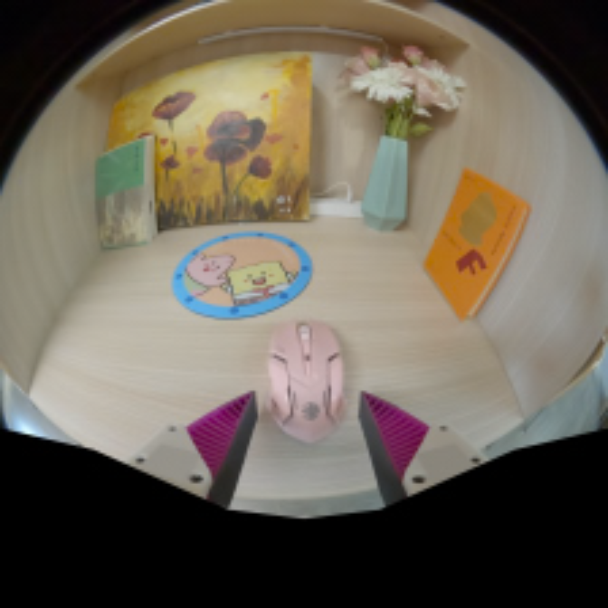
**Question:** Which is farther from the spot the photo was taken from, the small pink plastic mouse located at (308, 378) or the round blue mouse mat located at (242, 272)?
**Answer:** round blue mouse mat

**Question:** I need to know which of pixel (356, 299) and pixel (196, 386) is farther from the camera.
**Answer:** pixel (356, 299)

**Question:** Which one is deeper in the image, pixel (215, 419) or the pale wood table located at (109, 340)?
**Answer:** pale wood table located at (109, 340)

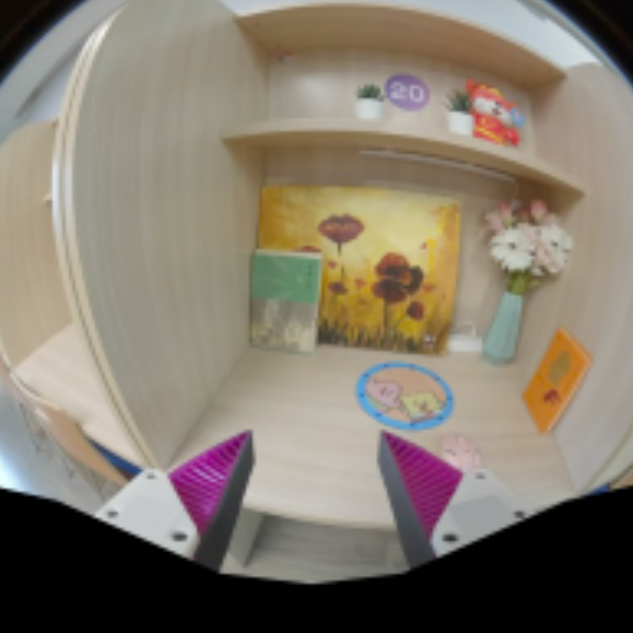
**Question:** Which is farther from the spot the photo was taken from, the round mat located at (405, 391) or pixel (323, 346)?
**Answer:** pixel (323, 346)

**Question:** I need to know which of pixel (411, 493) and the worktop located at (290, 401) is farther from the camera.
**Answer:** worktop located at (290, 401)

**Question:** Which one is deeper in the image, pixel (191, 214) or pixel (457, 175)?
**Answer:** pixel (457, 175)

